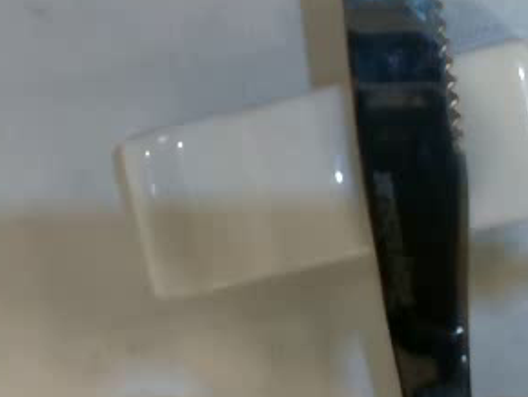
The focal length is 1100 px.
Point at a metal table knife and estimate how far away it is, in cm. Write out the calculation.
Location: (399, 62)
Edges: (374, 238), (466, 227)
Size in pixels = √((466 − 374)² + (238 − 227)²) = 93 px
Real size ≈ 1.5 cm
Distance from the camera = focal length × real size ÷ size in pixels = 1100 × 1.5 ÷ 93 = 17.7 cm
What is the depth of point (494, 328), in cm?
20.9
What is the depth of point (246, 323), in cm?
21.7
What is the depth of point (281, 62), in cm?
21.2
